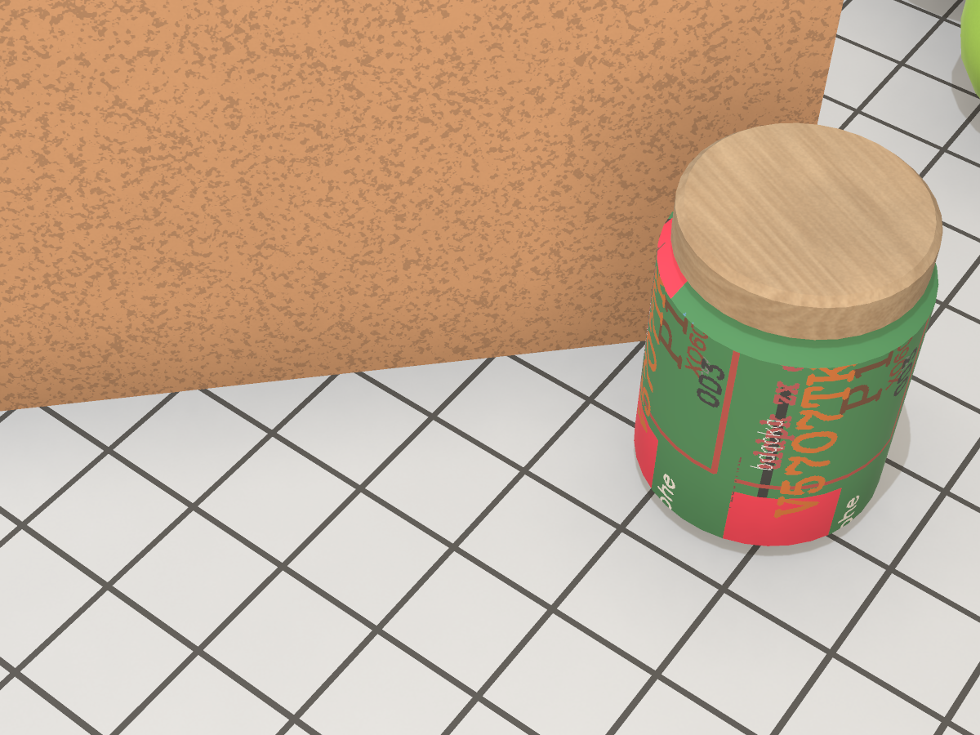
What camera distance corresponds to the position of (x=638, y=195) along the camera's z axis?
45.9cm

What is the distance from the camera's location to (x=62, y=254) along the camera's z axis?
442 mm

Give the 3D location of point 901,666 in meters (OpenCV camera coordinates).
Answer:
(0.108, 0.078, 0.432)

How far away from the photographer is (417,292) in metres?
0.475

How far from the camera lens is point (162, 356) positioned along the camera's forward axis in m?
0.478

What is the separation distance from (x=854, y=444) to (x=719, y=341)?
5.2 centimetres

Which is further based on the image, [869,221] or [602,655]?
[602,655]

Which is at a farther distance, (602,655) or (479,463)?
(479,463)

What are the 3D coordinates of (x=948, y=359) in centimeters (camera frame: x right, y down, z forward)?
(14.0, -0.2, 50.3)

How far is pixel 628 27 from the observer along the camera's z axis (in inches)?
16.32

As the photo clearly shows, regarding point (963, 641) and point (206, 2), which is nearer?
point (206, 2)

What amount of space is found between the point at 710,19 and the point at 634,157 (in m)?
0.047

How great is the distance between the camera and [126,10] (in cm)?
38.7

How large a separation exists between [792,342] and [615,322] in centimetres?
11.0

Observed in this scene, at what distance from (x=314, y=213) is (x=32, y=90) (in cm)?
8.2

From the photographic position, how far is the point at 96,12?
0.387 metres

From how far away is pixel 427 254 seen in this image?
1.521 feet
